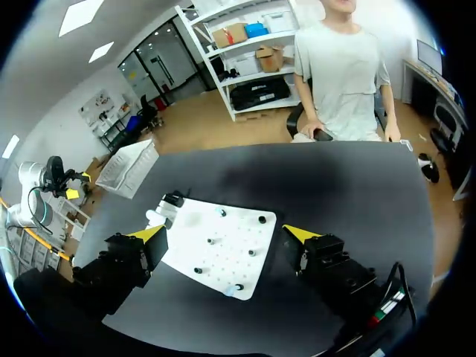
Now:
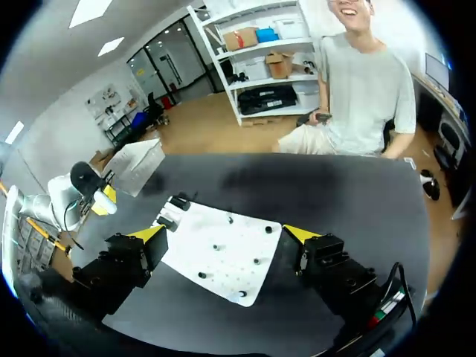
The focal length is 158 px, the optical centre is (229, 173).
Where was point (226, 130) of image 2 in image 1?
[220, 127]
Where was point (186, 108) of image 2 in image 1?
[179, 108]
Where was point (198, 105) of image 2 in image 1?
[192, 104]
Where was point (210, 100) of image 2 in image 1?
[203, 98]
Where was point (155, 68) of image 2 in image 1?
[146, 71]
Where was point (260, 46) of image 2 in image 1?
[250, 41]
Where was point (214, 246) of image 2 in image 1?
[208, 240]
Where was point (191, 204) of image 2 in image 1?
[185, 200]
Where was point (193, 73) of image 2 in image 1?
[184, 73]
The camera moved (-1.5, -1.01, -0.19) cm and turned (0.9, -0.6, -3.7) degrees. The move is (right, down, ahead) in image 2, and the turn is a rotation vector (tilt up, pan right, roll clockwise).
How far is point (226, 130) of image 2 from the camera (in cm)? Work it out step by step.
Same point in image 1: (220, 127)
Lens distortion: small
Without the rotation = (220, 127) rotated by (-0.9, 0.6, 3.7) degrees = (225, 129)
Parallax in x = 225 - 226 = -1 px, too small to triangulate
Estimated depth ~ 213.1 cm
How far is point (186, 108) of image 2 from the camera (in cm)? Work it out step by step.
Same point in image 1: (179, 108)
Lens distortion: too large to triangulate
Estimated depth ~ 363.3 cm
